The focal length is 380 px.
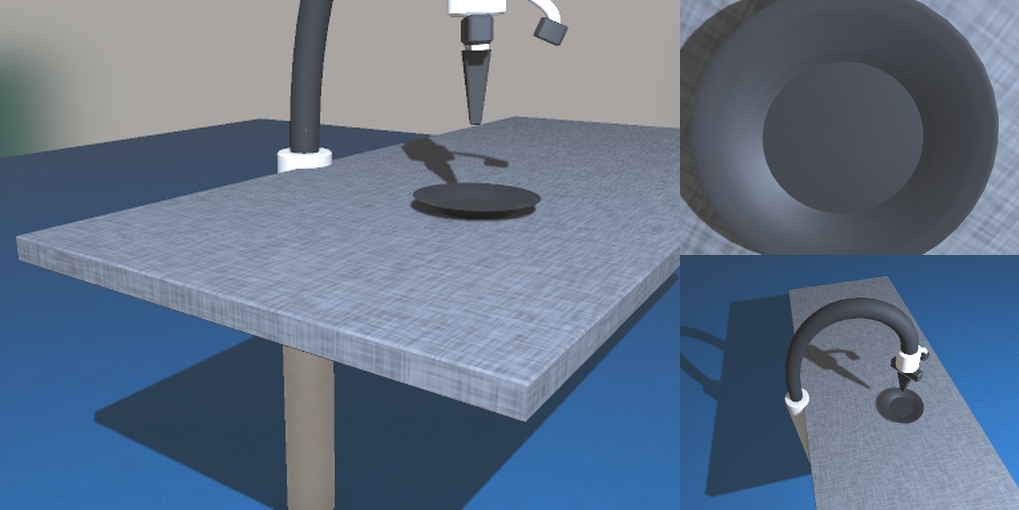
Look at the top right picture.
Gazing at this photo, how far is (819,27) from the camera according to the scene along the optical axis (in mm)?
180

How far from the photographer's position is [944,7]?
0.633ft

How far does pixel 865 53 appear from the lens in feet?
0.62

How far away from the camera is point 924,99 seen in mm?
199

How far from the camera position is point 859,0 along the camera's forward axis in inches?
6.82

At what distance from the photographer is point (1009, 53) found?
0.660ft

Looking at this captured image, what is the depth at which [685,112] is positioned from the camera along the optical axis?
200mm

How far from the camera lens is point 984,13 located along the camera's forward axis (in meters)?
0.20

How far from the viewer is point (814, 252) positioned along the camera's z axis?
21.5 cm
